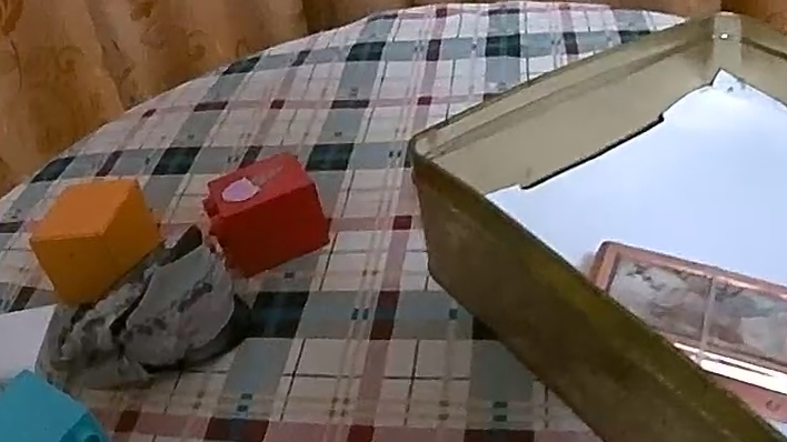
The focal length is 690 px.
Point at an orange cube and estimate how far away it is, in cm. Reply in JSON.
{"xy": [100, 229], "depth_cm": 26.3}
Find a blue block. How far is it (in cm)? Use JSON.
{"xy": [32, 430], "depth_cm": 19.8}
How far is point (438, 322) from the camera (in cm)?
23.6
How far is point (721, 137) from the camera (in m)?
0.26
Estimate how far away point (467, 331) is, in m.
0.23
